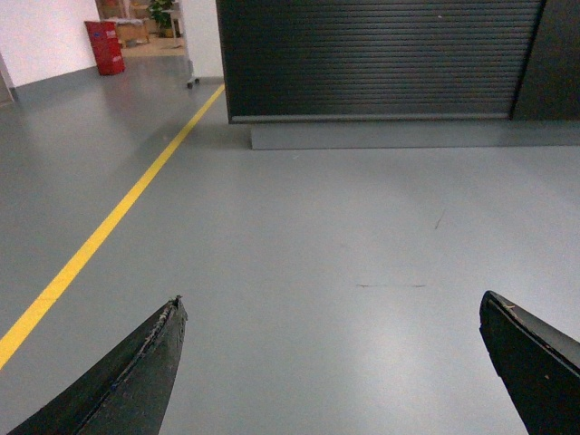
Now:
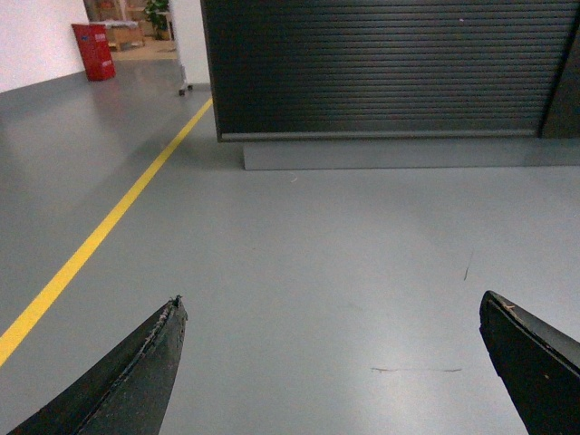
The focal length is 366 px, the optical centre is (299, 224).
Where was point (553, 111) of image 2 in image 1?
[522, 96]
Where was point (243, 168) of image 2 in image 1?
[250, 148]
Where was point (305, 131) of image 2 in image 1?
[306, 114]
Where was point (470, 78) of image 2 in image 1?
[450, 67]
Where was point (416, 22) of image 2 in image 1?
[402, 18]
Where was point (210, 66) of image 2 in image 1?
[223, 57]
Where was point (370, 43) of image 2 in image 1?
[362, 37]
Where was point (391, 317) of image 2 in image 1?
[378, 255]
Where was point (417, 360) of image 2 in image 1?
[397, 283]
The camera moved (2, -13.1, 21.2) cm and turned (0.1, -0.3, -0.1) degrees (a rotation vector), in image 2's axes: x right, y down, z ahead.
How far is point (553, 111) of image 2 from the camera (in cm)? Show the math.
In image 1: (522, 96)
Lens distortion: small
Corrected for the turn = (522, 96) rotated by (-0.1, 0.3, 0.1) degrees = (525, 97)
Disparity in x = 525 - 553 = -28 px
Pixels from centre = 525 - 299 = 226 px
Depth = (focal length * move right - pixels from centre * move ahead) / disparity = (366 * 2 - 226 * 21.2) / (-28) = (732 - 4791.2) / (-28) = -4059.2 / (-28) = 145.0 cm
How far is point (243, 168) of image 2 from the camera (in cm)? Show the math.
In image 1: (250, 148)
Lens distortion: small
Corrected for the turn = (250, 148) rotated by (-0.1, 0.3, 0.1) degrees = (252, 149)
Disparity in y = 149 - 168 = -19 px
Pixels from centre = 149 - 224 = -75 px
Depth = (focal length * move down - pixels from centre * move ahead) / disparity = (366 * (-13.1) - (-75) * 21.2) / (-19) = (-4794.6 - (-1590)) / (-19) = -3204.6 / (-19) = 168.7 cm
